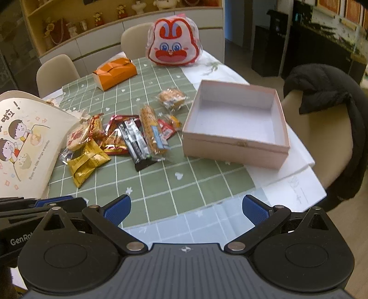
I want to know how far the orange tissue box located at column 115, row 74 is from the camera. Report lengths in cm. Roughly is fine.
Looks like 54 centimetres.
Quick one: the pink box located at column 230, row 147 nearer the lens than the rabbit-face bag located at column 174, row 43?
yes
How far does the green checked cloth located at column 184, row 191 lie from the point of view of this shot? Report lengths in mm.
It's roughly 302 millimetres from the lens.
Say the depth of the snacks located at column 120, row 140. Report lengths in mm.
The camera is 379 millimetres from the snacks located at column 120, row 140.
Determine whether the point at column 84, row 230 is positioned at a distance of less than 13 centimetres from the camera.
yes
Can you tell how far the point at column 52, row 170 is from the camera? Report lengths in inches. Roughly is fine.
Depth: 13 inches.
